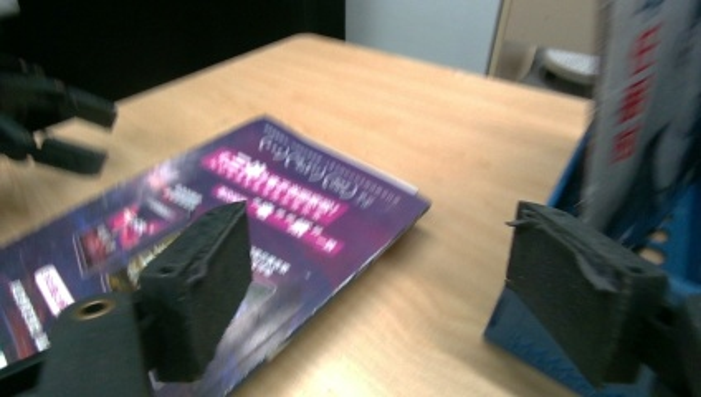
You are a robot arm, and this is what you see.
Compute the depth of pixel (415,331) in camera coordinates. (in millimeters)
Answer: 210 millimetres.
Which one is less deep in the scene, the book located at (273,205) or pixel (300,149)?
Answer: The book located at (273,205).
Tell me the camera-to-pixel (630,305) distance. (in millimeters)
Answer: 63 millimetres.
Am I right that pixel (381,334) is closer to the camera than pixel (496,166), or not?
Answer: Yes.
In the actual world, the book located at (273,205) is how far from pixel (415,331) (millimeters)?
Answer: 122 millimetres.
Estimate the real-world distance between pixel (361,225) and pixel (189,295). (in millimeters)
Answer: 170 millimetres.
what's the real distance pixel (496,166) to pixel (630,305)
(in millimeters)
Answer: 283 millimetres.
